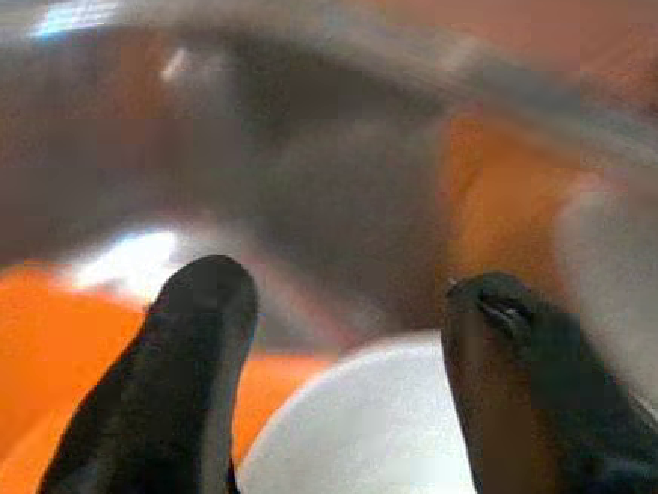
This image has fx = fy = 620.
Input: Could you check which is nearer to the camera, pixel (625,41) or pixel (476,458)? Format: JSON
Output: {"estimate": "pixel (476,458)"}
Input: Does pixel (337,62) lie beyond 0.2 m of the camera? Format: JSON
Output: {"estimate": true}
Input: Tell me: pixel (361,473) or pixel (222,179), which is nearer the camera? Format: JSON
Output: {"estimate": "pixel (361,473)"}
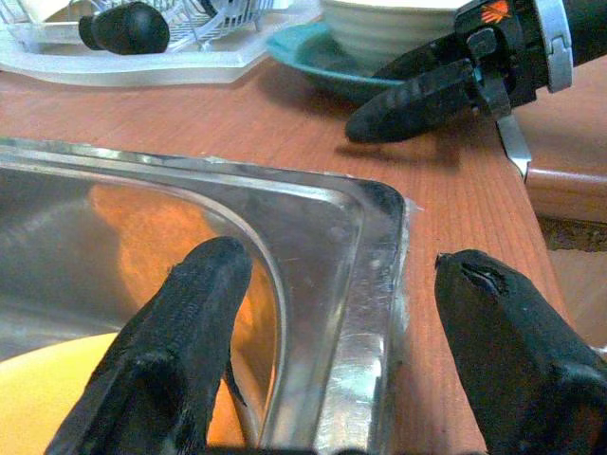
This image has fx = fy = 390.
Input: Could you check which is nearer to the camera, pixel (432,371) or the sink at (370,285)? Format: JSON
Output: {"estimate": "pixel (432,371)"}
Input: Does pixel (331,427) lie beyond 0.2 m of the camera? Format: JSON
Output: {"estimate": false}
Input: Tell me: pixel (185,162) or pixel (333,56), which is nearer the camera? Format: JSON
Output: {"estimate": "pixel (185,162)"}
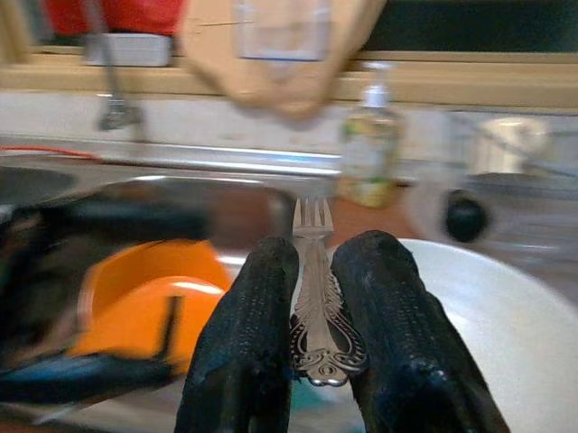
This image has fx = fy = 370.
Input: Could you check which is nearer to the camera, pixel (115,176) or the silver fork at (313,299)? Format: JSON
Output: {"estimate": "silver fork at (313,299)"}
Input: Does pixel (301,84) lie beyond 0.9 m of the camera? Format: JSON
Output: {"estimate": false}
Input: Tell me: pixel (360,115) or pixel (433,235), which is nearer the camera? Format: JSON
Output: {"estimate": "pixel (433,235)"}
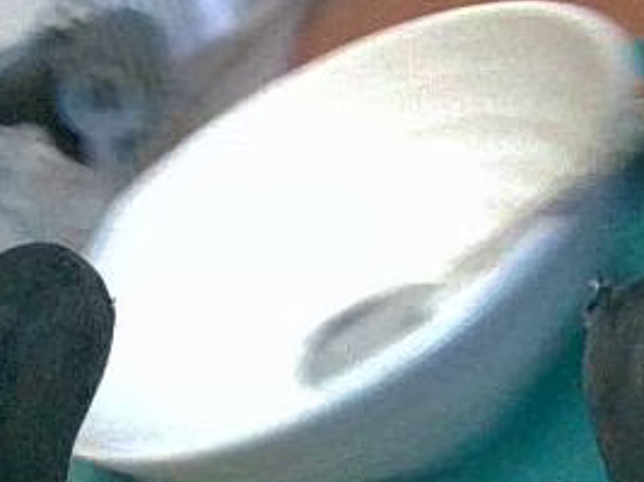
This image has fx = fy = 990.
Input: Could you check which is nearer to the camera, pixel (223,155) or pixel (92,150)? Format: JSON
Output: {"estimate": "pixel (223,155)"}
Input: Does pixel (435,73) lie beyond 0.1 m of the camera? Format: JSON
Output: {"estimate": true}
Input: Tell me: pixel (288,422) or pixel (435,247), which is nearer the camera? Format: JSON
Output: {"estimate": "pixel (288,422)"}
